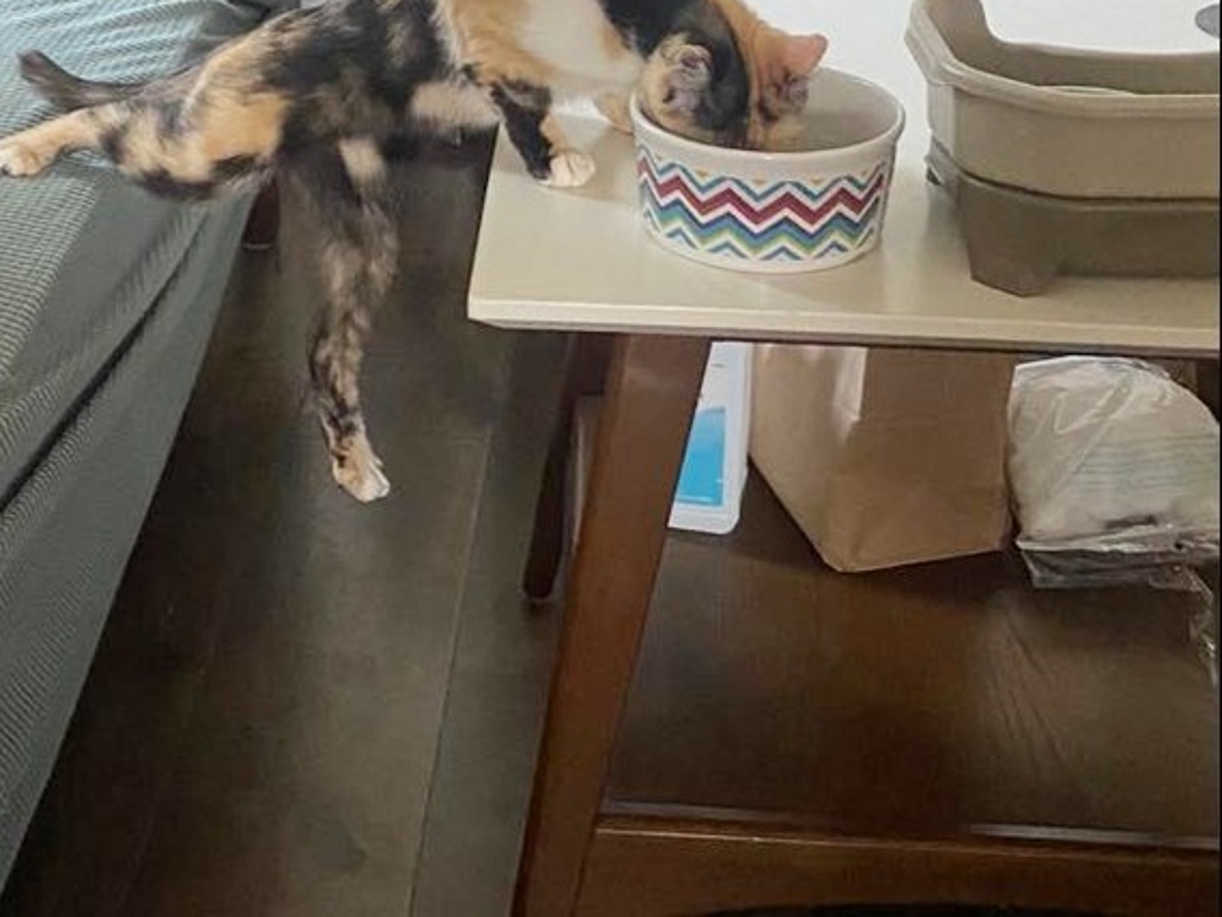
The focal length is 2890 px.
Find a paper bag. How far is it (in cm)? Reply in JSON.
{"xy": [885, 448], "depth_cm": 214.8}
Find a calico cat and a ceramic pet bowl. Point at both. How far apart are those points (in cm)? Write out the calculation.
Calico cat: at (439, 72), depth ≈ 172.9 cm
Ceramic pet bowl: at (775, 186), depth ≈ 169.4 cm
Gap across the image ≈ 20.8 cm
Depth gap = 172.9 - 169.4 = 3.5 cm
Total distance = √(gap across the image² + depth gap²) = √(20.8² + 3.5²) = 21.1 cm
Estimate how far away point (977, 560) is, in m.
2.180
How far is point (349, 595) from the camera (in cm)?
242.8
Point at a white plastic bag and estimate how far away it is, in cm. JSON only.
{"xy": [1109, 472], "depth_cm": 199.2}
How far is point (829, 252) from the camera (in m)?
1.722
